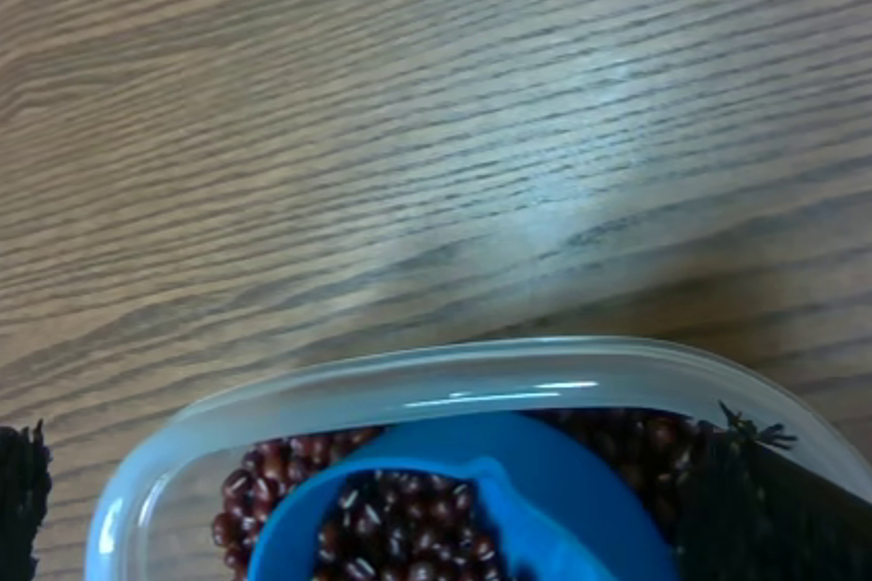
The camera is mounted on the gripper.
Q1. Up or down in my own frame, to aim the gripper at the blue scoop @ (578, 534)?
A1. down

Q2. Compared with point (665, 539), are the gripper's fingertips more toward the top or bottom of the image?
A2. top

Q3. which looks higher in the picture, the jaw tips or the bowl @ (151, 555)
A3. the jaw tips

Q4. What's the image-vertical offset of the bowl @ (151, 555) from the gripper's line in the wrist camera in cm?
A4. 6.3 cm down

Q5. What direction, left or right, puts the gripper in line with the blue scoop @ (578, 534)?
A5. right

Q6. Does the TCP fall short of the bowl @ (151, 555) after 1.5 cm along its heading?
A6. yes

